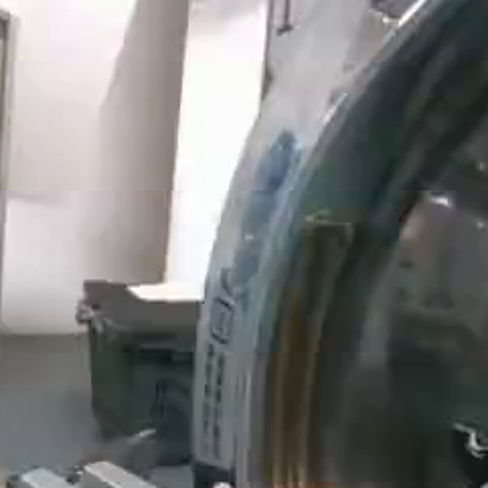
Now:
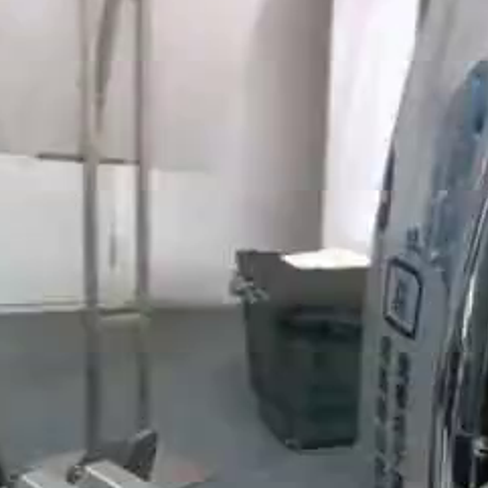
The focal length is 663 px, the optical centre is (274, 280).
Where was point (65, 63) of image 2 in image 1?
out of view
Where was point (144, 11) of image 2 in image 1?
[9, 52]
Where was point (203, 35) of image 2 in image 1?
[64, 78]
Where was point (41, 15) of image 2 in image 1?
out of view
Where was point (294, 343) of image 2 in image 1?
[138, 369]
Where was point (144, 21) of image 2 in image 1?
[8, 61]
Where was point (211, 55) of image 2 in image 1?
[71, 97]
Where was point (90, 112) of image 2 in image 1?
out of view
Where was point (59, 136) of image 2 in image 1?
out of view
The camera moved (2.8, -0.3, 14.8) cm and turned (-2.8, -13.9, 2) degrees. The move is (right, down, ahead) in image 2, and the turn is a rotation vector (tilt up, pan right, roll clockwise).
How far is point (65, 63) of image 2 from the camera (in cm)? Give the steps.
Same point in image 1: out of view, so can't triangulate
Estimated depth ≈ 129.4 cm
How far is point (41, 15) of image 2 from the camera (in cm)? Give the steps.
Same point in image 1: out of view, so can't triangulate
Estimated depth ≈ 124.2 cm
